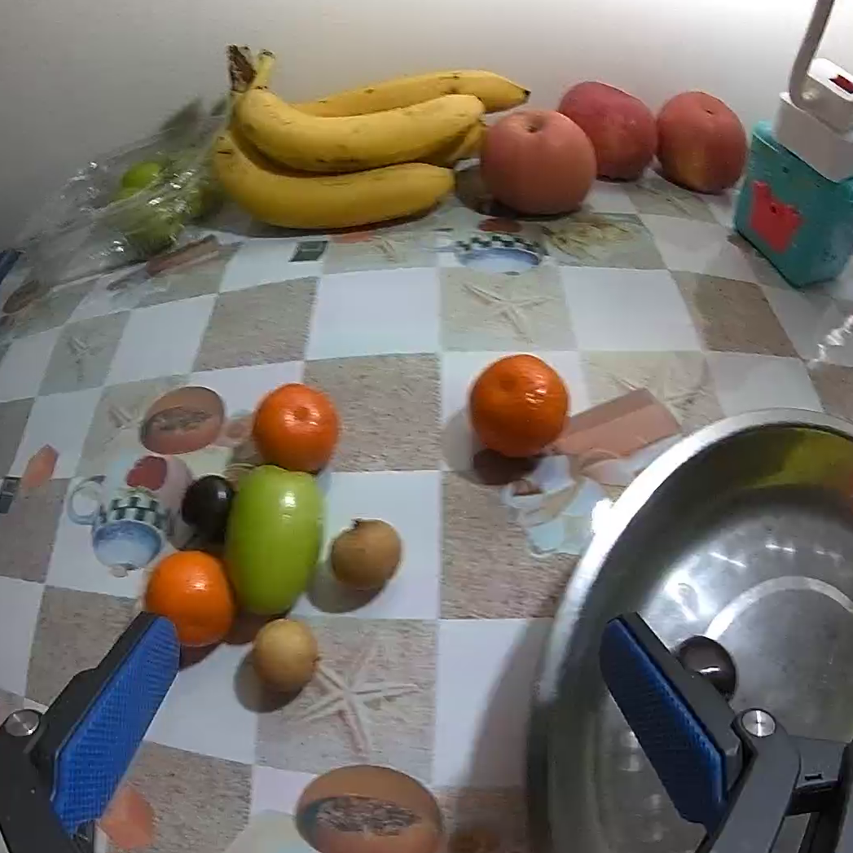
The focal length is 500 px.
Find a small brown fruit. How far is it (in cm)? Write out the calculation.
Pixel: (367, 551)
Opposite edges: (330, 554), (401, 554)
Span in pixels = 401 - 330 = 71 px
Actual span ≈ 2.5 cm
Distance from the camera = focal length · actual span / span in pixels = 500 · 2.5 / 71 = 17.6 cm
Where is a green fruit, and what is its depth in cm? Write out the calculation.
Pixel: (276, 518)
Opposite edges: (258, 614), (287, 470)
Span in pixels = √((287 - 258)² + (614 - 470)²) = 147 px
Actual span ≈ 5.3 cm
Distance from the camera = focal length · actual span / span in pixels = 500 · 5.3 / 147 = 18.0 cm
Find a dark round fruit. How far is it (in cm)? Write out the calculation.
Pixel: (208, 499)
Opposite edges: (199, 534), (213, 475)
Span in pixels = √((213 - 199)² + (534 - 475)²) = 61 px
Actual span ≈ 2.5 cm
Distance from the camera = focal length · actual span / span in pixels = 500 · 2.5 / 61 = 20.5 cm
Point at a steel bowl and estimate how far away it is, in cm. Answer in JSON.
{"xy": [779, 533], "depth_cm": 16.3}
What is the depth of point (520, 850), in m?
0.13
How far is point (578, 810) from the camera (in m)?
0.12
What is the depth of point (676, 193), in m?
0.28
